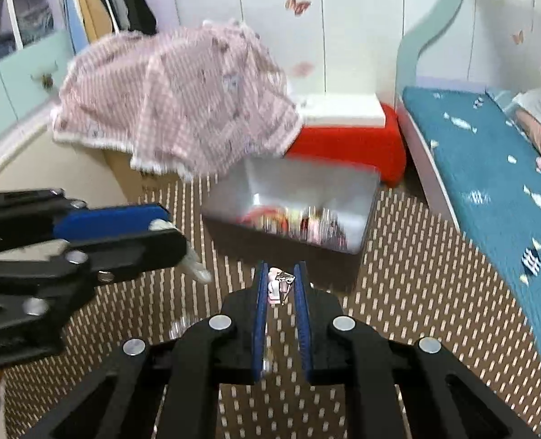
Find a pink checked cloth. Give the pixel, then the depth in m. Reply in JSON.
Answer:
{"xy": [180, 105], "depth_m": 0.750}

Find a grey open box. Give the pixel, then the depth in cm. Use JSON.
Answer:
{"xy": [292, 204], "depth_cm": 31.2}

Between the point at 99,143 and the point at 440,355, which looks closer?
the point at 440,355

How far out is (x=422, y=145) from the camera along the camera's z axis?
0.908 m

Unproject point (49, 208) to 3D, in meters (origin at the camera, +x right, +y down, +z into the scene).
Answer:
(-0.111, -0.003, 0.108)

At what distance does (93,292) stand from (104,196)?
1134 mm

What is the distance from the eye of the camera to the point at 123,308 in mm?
252

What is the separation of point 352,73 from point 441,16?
1.920 ft

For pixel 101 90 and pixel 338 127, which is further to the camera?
pixel 338 127

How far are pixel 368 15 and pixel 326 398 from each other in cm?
143.3

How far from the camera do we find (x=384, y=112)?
4.045 ft

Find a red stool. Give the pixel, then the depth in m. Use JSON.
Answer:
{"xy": [347, 141], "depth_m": 1.156}

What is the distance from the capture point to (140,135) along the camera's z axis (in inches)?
28.15

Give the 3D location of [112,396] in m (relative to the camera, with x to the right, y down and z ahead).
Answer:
(-0.038, 0.043, 0.049)

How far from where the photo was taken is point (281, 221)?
294mm

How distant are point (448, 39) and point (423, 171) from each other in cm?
77.2

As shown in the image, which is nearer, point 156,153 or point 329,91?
point 156,153

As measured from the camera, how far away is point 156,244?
0.109 m

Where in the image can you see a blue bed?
[528, 222]

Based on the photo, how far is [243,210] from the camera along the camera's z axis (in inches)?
12.24

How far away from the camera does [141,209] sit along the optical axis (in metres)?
0.129
